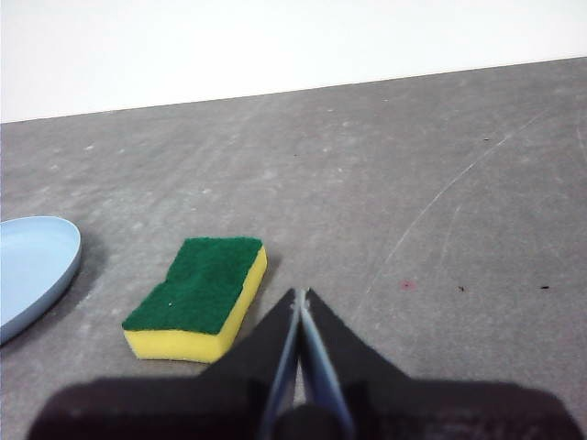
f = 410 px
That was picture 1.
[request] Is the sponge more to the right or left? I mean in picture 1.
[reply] left
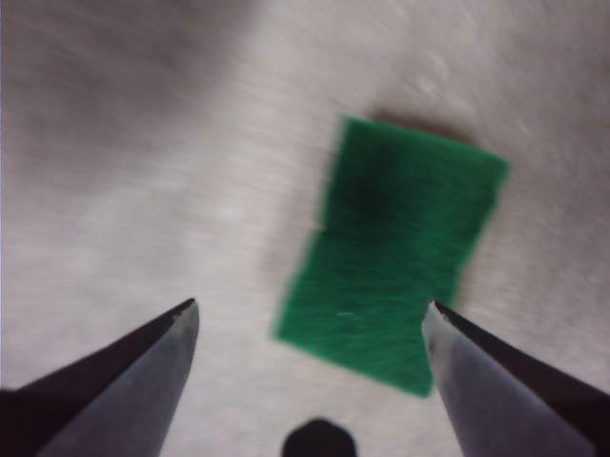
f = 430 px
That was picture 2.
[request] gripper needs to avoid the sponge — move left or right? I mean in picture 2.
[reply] left
